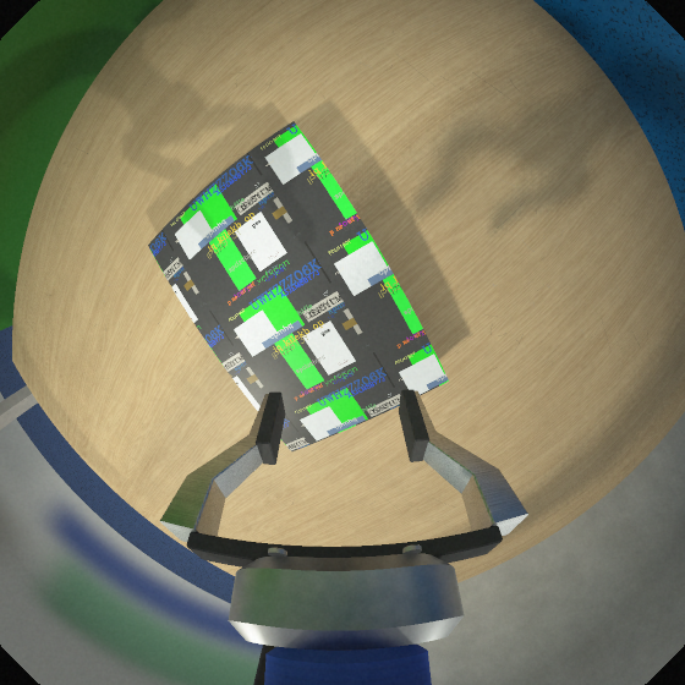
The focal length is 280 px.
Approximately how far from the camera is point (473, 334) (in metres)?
0.22

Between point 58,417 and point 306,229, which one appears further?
point 58,417

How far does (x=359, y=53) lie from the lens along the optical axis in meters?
0.14

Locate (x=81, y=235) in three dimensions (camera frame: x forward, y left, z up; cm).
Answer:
(21.4, 30.3, 12.4)

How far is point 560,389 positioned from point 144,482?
585 mm

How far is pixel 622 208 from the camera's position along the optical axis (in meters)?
0.16

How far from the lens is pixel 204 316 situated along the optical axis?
19.9 cm

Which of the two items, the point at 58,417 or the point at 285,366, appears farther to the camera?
the point at 58,417

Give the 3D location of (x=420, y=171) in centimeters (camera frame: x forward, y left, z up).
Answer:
(18.1, -5.8, 12.8)

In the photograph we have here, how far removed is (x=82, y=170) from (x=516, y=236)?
1.501 feet

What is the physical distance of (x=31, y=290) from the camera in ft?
0.81

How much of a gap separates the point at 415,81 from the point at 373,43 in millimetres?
53

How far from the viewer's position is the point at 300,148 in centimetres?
15.4

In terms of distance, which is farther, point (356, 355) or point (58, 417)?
point (58, 417)

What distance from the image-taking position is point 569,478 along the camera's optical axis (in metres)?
0.28

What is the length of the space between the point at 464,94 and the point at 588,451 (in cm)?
42.7

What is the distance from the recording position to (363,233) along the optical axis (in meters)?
0.17
